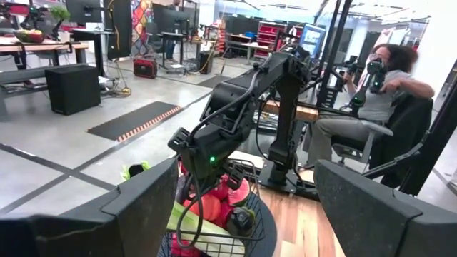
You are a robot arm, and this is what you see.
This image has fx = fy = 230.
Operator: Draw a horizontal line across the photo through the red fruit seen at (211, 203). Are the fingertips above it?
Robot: Yes
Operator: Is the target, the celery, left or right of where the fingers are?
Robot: Left
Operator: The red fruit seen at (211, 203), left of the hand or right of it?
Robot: Left
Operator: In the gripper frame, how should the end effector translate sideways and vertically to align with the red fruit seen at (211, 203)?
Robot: Left 0.051m; down 0.270m
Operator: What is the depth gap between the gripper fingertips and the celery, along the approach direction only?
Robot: 0.257m
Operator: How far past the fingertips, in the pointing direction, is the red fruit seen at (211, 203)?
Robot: 0.326m
